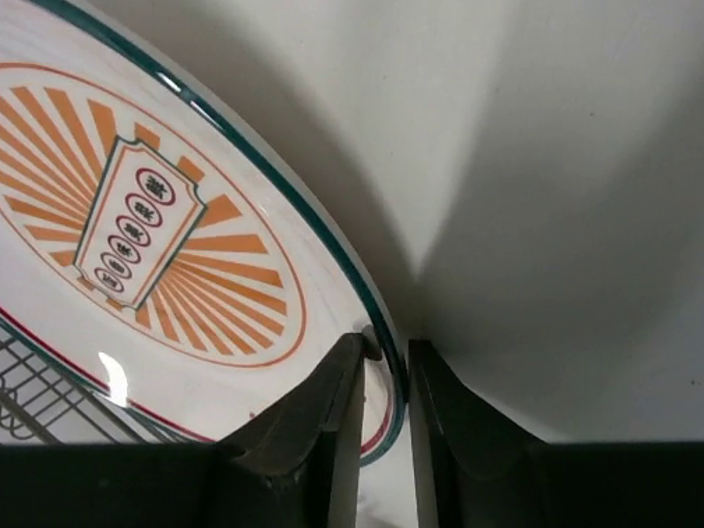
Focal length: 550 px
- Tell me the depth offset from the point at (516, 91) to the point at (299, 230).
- 5.2 centimeters.
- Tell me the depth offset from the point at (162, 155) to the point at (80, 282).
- 7.6 centimeters.
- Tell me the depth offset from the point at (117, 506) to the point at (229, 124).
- 7.7 centimeters.
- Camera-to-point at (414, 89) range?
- 9.4 centimeters.
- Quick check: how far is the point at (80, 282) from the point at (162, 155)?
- 10.1 centimeters.
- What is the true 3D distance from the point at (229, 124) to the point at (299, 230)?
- 3.3 centimeters.
